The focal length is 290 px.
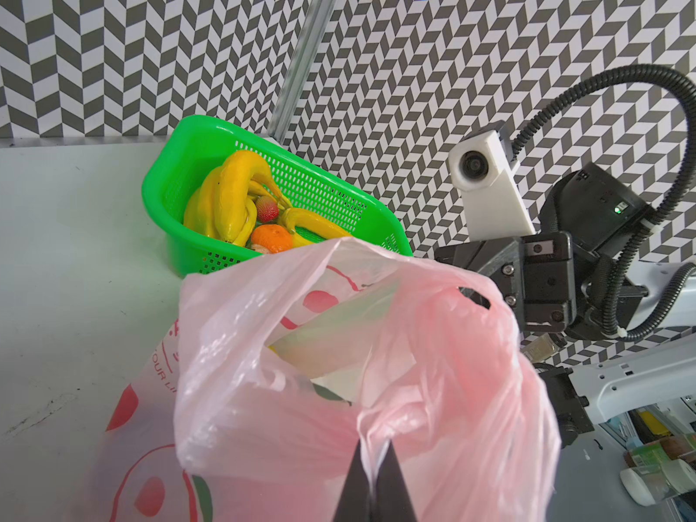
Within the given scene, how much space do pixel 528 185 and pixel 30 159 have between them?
78.0 centimetres

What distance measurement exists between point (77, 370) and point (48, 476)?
0.08 metres

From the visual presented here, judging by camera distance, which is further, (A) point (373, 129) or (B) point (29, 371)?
(A) point (373, 129)

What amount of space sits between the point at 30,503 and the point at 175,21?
552 mm

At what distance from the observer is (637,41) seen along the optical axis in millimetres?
472

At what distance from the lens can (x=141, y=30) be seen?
45.2 centimetres

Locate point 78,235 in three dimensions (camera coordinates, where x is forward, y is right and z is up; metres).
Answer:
(0.348, -0.297, 0.024)

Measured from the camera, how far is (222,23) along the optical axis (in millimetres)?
531

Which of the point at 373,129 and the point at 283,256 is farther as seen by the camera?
the point at 373,129

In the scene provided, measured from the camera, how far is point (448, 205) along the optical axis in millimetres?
683

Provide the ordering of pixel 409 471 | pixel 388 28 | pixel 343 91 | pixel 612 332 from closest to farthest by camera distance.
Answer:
pixel 409 471 < pixel 612 332 < pixel 388 28 < pixel 343 91

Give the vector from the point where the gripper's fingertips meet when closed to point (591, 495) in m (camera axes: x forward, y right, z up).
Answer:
(0.385, 0.440, -0.342)

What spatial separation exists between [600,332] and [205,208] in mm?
413

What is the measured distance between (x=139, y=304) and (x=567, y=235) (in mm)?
403

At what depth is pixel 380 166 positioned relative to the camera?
2.373 feet

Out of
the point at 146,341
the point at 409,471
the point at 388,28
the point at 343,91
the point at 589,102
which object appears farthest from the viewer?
the point at 343,91

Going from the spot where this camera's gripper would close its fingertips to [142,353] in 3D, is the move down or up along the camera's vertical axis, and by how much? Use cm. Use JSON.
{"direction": "down", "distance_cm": 2.8}

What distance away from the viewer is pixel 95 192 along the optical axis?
39.7cm

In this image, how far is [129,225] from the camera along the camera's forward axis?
39.0cm

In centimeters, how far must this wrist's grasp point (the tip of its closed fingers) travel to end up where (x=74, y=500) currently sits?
25.3

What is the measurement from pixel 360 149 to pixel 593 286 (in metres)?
0.61

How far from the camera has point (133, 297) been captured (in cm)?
32.9

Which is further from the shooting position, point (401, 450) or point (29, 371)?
point (29, 371)

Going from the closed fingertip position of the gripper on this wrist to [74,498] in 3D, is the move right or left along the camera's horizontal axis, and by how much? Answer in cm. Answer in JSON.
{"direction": "left", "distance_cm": 20.1}

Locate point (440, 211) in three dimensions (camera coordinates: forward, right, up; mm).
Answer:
(695, 226, 108)

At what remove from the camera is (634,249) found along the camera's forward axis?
0.19 metres

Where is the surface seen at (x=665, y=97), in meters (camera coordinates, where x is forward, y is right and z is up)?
(0.473, 0.526, 0.257)
